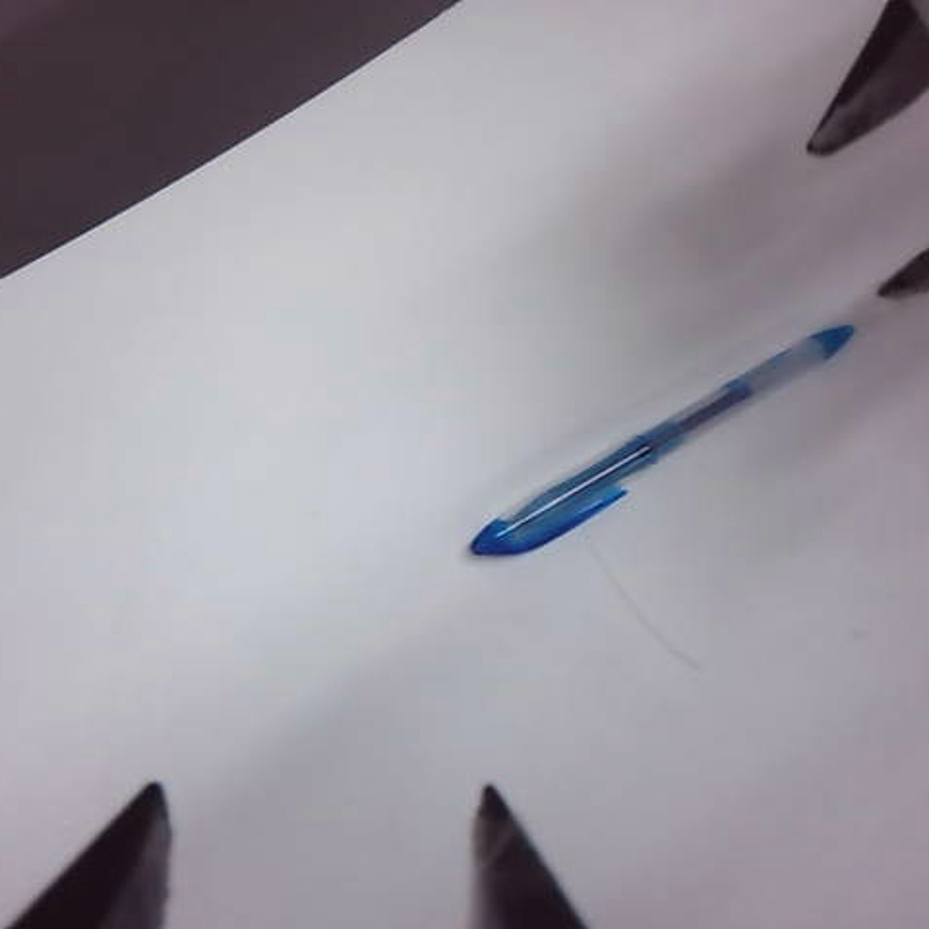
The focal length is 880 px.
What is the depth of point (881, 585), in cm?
27.6
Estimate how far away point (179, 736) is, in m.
0.26
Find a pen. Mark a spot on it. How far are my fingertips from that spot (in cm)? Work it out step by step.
Where the fingertips would meet: pixel (319, 819), depth ≈ 9.5 cm
Pen: pixel (550, 513), depth ≈ 27.9 cm
Forward = object depth - fingertip depth = 27.9 - 9.5 = 18.4 cm
Right of the fingertips ≈ 5.5 cm
Down from the fingertips ≈ -2.3 cm
Straight-line distance = √(forward² + right² + down²) = √(18.4² + 5.5² + (-2.3)²) = 19.3 cm
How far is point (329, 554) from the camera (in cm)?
27.3
